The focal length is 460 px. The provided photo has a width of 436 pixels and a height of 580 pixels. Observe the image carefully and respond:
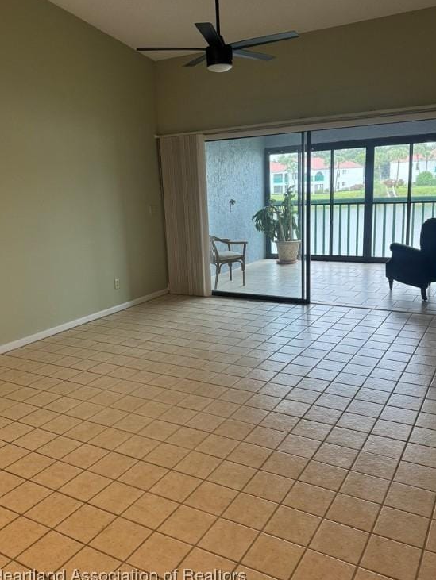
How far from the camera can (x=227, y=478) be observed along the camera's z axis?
2.16 m

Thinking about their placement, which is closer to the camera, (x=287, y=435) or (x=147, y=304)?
(x=287, y=435)

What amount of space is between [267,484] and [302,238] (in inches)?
147

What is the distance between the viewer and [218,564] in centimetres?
166

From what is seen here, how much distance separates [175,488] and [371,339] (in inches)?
98.6

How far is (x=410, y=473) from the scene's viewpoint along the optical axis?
2141mm

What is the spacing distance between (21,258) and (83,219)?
891 millimetres

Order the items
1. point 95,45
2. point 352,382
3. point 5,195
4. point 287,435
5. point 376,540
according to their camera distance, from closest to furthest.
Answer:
1. point 376,540
2. point 287,435
3. point 352,382
4. point 5,195
5. point 95,45

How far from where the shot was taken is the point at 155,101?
5.71 meters

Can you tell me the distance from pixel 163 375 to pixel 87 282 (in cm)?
192

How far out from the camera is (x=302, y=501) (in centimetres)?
199

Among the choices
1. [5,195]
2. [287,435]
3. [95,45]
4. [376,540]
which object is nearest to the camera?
[376,540]

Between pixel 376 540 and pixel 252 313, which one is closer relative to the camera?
pixel 376 540

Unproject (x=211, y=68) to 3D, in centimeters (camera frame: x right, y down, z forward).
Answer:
(-4, -156, 320)

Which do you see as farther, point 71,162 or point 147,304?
point 147,304

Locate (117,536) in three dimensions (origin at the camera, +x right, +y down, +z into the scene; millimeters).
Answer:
(-400, 978, 1806)

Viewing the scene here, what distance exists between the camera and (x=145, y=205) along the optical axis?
223 inches

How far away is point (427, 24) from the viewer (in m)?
4.28

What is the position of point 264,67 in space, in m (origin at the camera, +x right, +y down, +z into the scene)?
(0.51, -2.45, 5.00)

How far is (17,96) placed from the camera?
392cm

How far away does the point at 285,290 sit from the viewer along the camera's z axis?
5865 mm

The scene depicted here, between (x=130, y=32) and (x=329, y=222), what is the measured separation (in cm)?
499

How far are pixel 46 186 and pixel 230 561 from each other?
3662mm
